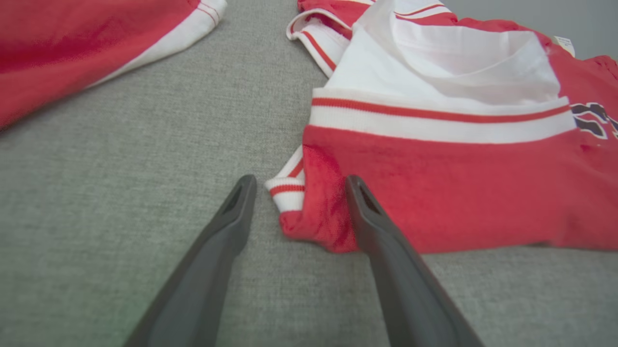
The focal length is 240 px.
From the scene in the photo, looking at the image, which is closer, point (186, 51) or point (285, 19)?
point (186, 51)

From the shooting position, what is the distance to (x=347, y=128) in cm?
10.7

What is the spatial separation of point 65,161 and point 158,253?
0.193ft

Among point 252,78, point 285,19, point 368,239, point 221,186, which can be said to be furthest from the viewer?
point 285,19

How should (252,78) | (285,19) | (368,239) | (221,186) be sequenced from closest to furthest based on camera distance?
(368,239), (221,186), (252,78), (285,19)

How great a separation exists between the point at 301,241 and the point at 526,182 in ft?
0.386

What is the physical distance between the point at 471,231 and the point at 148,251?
0.423 feet

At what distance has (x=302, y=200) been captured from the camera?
0.315 ft

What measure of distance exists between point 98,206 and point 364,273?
0.349 feet

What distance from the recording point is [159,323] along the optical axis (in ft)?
0.171

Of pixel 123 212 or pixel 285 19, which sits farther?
pixel 285 19

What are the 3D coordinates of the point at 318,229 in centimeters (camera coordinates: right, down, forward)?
(0.5, 2.4, 9.1)

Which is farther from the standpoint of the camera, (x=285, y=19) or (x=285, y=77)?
(x=285, y=19)

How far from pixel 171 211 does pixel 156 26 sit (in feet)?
0.369

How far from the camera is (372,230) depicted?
7.5cm

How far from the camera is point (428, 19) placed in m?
0.223

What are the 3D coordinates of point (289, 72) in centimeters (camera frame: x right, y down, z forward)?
(-1.1, -5.8, 14.5)

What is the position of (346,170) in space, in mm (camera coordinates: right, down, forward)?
(18, 2, 108)

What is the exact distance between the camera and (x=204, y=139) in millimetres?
111

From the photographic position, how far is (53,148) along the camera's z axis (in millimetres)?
98

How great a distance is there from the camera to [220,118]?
0.388ft

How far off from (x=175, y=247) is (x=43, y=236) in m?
0.048

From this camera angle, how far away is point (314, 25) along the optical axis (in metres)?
0.166
